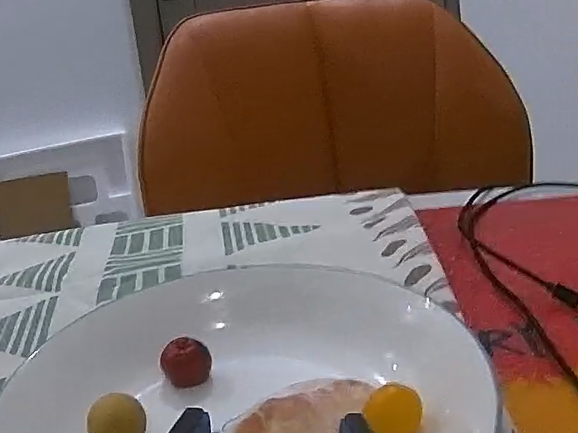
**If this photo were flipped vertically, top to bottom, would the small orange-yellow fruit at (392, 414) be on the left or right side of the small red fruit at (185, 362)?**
Right

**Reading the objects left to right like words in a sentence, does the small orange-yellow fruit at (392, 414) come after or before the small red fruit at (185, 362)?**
After

